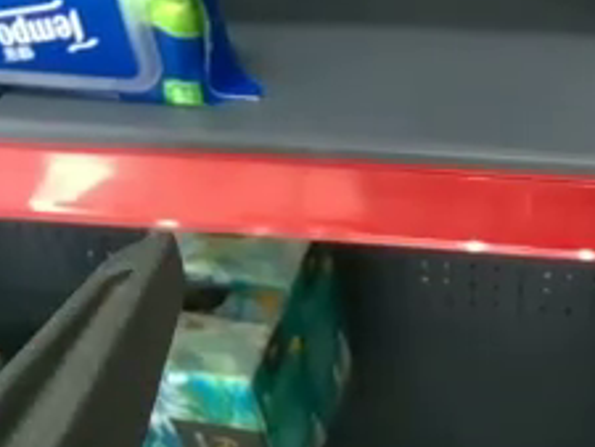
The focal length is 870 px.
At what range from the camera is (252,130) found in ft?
1.45

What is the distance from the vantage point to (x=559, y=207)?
38.7cm

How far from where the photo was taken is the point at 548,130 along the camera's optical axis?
0.41 m

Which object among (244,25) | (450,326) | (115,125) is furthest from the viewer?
(450,326)

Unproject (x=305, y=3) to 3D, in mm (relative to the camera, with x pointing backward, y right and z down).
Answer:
(-564, 7, -135)

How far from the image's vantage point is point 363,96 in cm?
45.9

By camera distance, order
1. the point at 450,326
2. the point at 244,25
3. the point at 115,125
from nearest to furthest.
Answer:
the point at 115,125 → the point at 244,25 → the point at 450,326

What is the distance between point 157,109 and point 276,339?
228 mm

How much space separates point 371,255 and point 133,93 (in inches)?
14.67

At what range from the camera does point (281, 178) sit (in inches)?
16.88

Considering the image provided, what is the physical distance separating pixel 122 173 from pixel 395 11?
196 millimetres

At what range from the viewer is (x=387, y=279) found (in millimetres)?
818

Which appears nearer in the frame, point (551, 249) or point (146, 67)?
point (551, 249)

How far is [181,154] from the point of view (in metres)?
0.45

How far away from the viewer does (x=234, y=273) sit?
2.215 feet

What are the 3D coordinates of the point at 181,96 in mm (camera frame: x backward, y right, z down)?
(-471, -57, -63)

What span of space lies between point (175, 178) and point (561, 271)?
17.22 inches

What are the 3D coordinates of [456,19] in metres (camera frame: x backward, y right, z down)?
(-0.525, 0.095, -0.121)

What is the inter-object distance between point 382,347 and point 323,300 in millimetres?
126

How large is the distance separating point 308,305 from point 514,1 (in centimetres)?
29.0

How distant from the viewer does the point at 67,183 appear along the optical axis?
0.47m

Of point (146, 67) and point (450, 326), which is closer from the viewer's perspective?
point (146, 67)

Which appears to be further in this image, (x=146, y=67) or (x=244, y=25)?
(x=244, y=25)
